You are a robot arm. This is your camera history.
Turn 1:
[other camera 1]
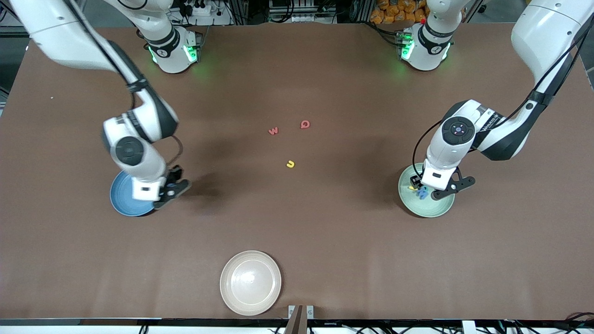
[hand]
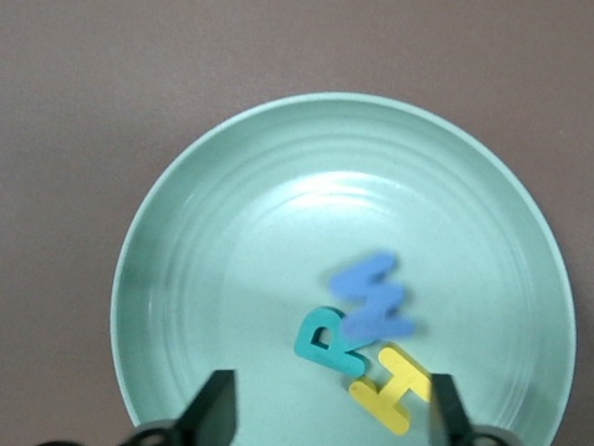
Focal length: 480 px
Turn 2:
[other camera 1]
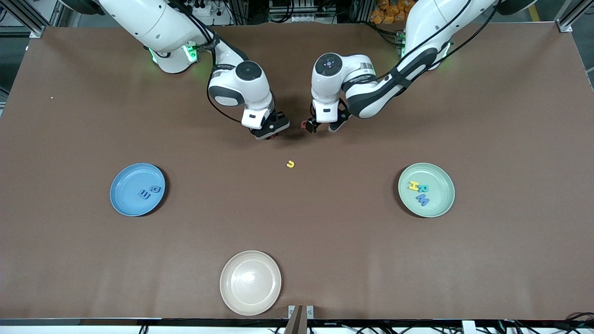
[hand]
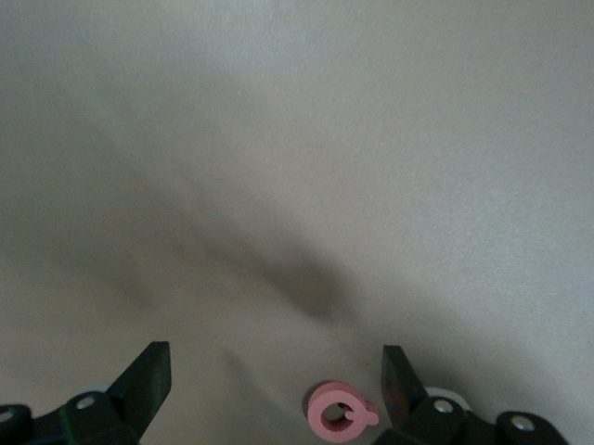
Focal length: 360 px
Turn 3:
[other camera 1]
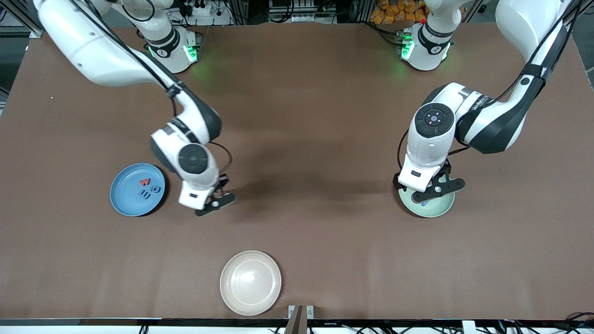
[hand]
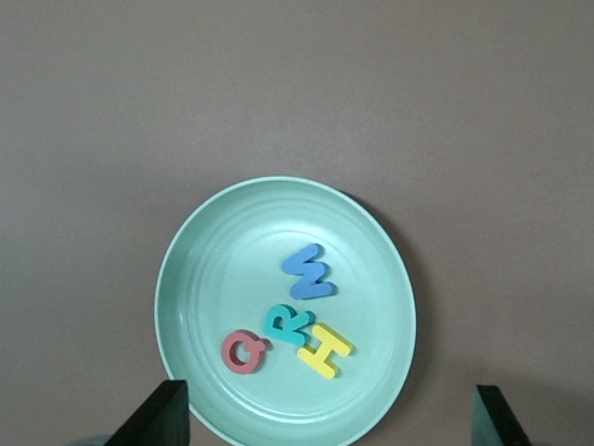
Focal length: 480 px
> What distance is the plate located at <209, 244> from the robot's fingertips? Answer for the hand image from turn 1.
I'd put it at 10.5 cm.
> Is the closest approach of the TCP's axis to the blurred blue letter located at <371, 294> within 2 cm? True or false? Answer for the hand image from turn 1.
False
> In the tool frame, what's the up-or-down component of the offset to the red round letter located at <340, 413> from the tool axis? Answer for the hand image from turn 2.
4.7 cm down.
